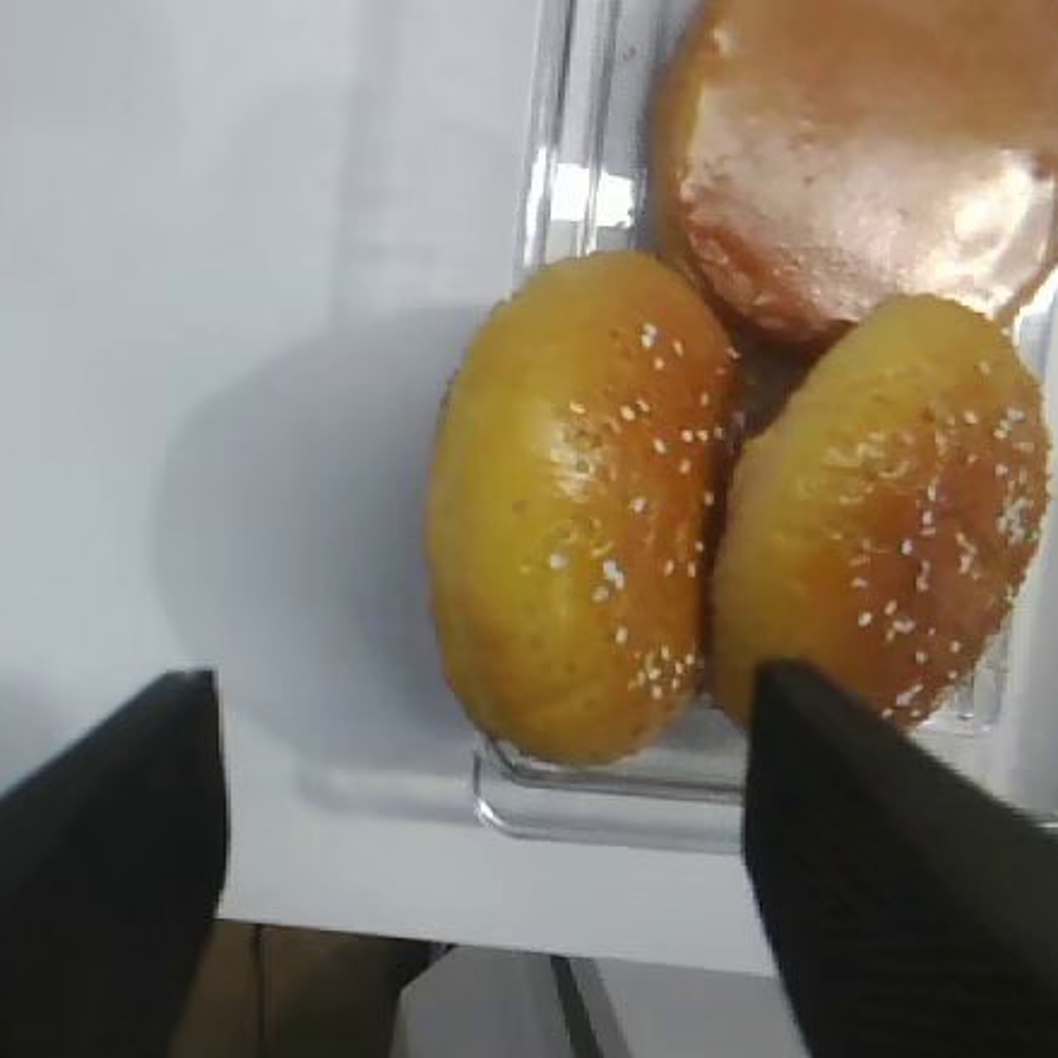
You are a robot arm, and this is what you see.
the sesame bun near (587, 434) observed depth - 17.9 cm
